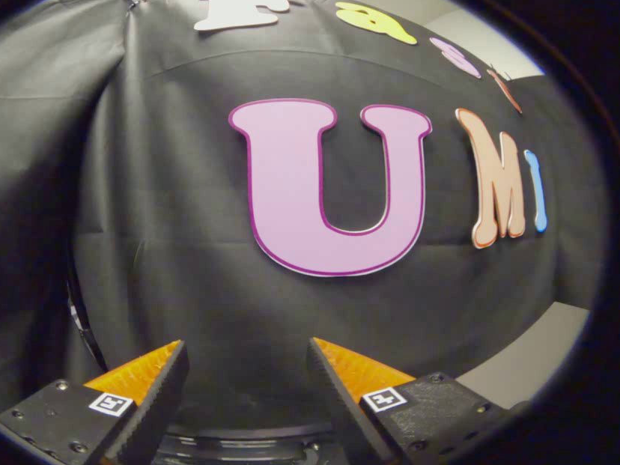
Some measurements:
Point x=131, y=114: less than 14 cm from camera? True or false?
false
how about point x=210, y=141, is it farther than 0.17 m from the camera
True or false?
true
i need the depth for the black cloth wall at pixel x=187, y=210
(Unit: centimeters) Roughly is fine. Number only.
32
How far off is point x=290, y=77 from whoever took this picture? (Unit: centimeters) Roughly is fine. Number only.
32
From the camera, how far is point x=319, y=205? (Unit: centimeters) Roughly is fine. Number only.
35
